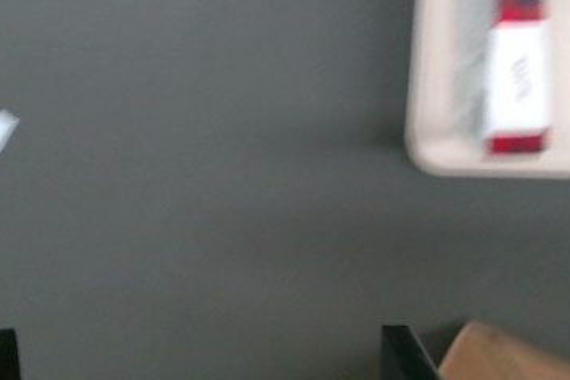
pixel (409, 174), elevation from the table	0.0 centimetres
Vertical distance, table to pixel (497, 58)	5.5 centimetres
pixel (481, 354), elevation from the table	4.2 centimetres
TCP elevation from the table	36.7 centimetres
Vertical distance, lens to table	51.6 centimetres
